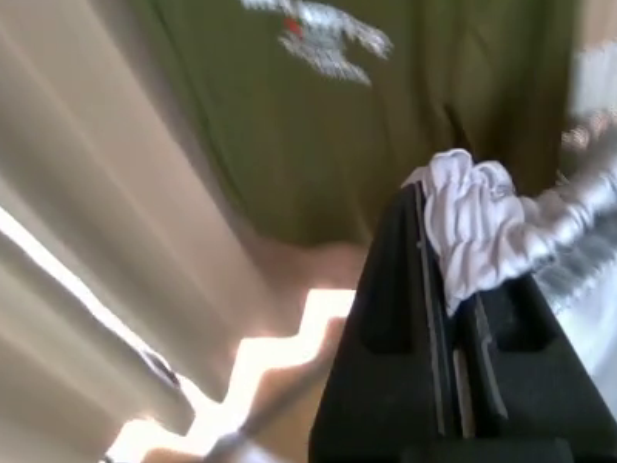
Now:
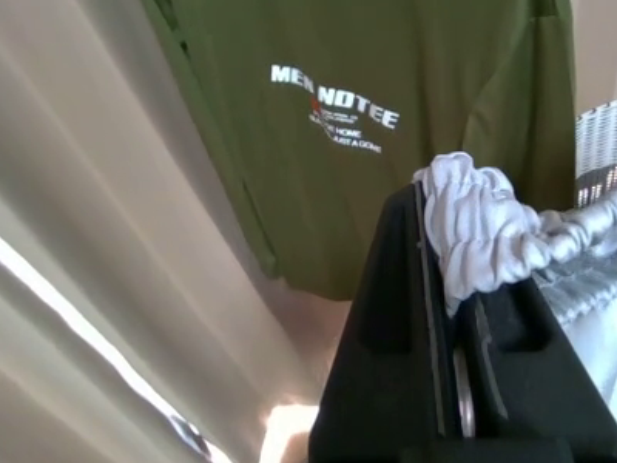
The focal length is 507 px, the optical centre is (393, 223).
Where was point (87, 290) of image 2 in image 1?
[43, 222]
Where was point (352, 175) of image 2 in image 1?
[332, 103]
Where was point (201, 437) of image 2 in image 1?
[172, 370]
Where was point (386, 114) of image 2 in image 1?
[373, 33]
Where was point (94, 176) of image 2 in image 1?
[45, 96]
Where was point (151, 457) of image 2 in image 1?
[122, 391]
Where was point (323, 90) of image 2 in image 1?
[300, 4]
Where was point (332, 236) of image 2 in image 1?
[309, 170]
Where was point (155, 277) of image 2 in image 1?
[118, 208]
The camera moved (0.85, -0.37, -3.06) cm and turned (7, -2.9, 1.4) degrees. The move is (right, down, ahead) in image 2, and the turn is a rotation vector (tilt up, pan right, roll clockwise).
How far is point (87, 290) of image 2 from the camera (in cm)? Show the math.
Same point in image 1: (43, 222)
Lens distortion: small
With the camera's turn undone = (43, 222) rotated by (-7, 2.9, -1.4) degrees = (78, 291)
Parallax in x = 78 - 87 = -9 px, too small to triangulate
Estimated depth ≈ 65.6 cm
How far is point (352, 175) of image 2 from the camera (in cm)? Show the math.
Same point in image 1: (332, 103)
Lens distortion: small
With the camera's turn undone = (332, 103) rotated by (-7, 2.9, -1.4) degrees = (357, 168)
Parallax in y = 168 - 175 = -7 px, too small to triangulate
Estimated depth ≈ 59.9 cm
